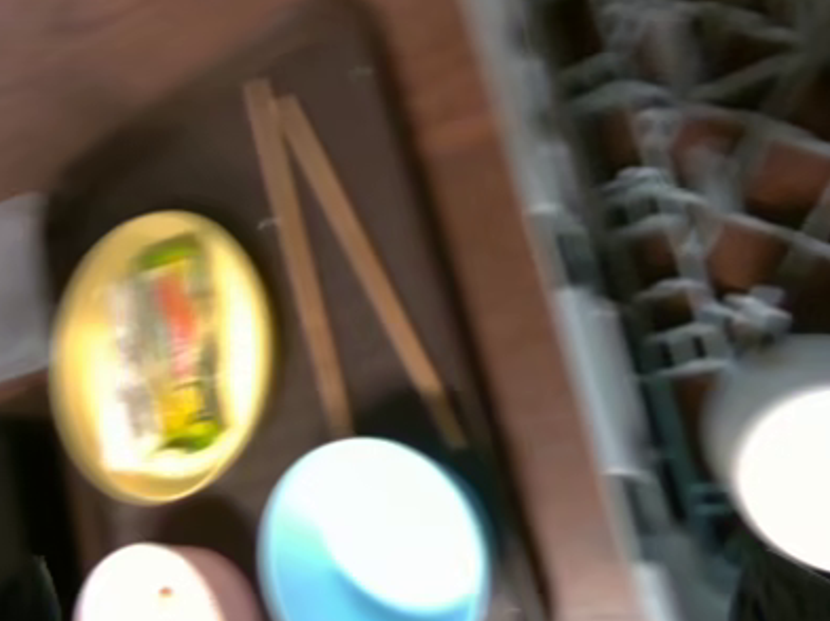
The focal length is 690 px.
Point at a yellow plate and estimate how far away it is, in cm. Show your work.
Position in the image: (172, 474)
Edge pixels: (160, 214), (160, 501)
Size in pixels = 501 - 214 = 287 px
Real size: about 18.5 cm
Depth = focal length * real size / size in pixels = 690 * 18.5 / 287 = 44.5 cm
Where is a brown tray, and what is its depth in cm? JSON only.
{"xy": [178, 163], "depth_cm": 46.0}
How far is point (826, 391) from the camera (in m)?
0.21
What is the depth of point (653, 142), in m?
0.30
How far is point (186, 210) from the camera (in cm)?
45.4
